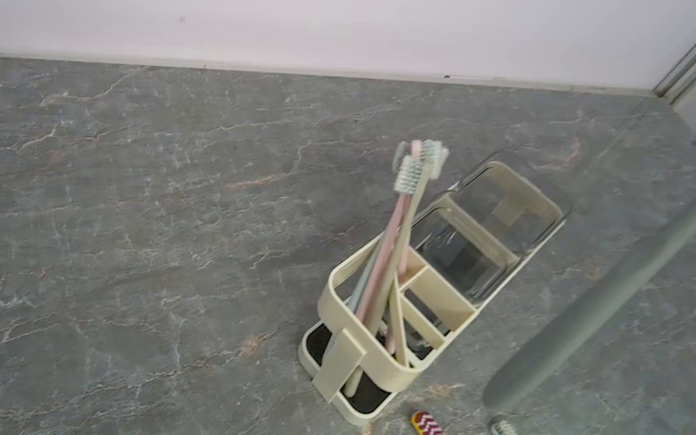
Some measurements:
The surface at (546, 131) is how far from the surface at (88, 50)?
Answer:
63.0 cm
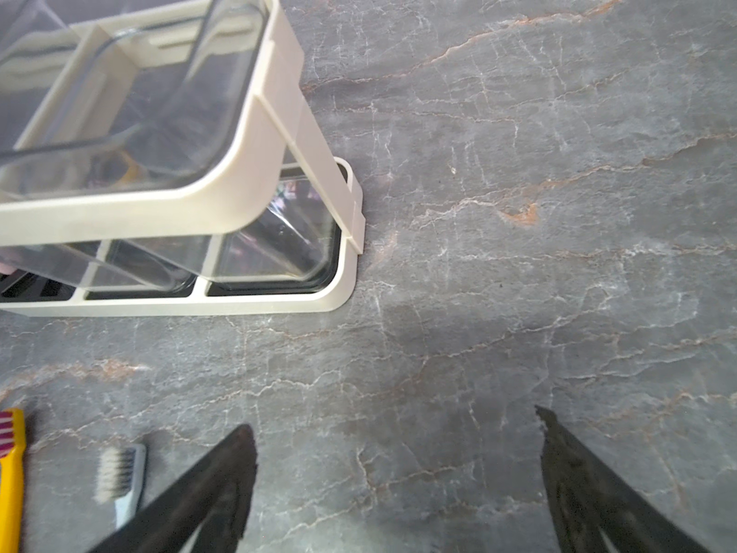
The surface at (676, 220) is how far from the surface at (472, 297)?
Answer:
10.5 cm
